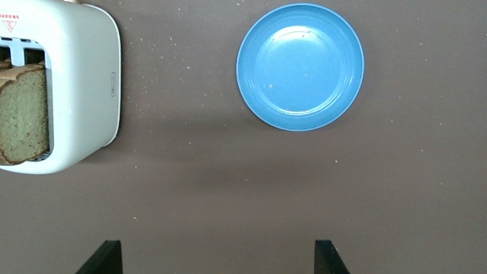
If the gripper stays where it is, which is farther from its fingertips, the toaster or the bread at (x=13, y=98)?
Answer:
the toaster
So if the blue plate at (x=300, y=57) were to go to where the toaster at (x=26, y=28) is, what's that move in the camera's left/right, up/down and forward/back?
Answer:
left: 343 mm, then up: 5 mm, then back: 150 mm
